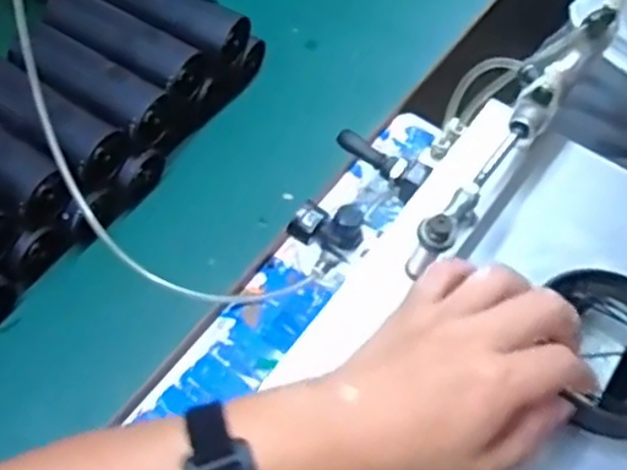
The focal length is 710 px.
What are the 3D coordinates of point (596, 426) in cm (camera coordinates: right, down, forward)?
(16.2, 11.1, 45.4)

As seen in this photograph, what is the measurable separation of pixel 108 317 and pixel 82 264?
5.4 cm

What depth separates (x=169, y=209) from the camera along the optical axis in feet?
2.175

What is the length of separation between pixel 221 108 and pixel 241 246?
0.521 feet

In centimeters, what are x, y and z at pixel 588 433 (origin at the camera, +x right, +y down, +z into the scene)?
(15.7, 11.5, 45.5)

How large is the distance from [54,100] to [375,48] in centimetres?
38.3

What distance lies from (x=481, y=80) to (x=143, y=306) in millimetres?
326

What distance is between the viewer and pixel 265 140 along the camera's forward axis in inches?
28.36

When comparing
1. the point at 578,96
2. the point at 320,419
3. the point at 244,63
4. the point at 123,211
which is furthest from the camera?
the point at 578,96

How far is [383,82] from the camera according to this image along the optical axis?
78.0 centimetres

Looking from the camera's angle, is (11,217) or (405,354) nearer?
(405,354)

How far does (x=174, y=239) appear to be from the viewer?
64.8cm

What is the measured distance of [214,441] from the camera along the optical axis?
36.2cm

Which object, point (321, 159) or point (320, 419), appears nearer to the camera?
point (320, 419)

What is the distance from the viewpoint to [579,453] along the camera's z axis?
449mm

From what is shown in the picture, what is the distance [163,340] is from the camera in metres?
0.593

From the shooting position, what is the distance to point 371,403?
37.4 centimetres

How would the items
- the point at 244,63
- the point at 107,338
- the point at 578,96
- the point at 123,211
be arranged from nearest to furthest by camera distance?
the point at 107,338, the point at 123,211, the point at 244,63, the point at 578,96

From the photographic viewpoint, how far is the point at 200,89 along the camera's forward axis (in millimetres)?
678

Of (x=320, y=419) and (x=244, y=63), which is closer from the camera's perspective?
(x=320, y=419)

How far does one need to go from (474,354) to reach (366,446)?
0.070 metres

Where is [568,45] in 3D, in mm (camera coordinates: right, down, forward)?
(179, -137, 535)

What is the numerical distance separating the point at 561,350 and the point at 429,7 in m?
0.572
